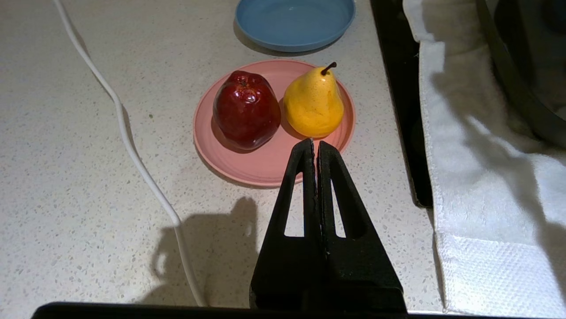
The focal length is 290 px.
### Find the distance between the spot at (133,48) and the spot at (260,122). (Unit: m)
0.313 m

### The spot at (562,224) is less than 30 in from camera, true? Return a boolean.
true

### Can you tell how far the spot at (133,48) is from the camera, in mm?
462 mm

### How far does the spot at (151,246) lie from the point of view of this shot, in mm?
291 mm

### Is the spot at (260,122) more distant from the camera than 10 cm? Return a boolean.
true

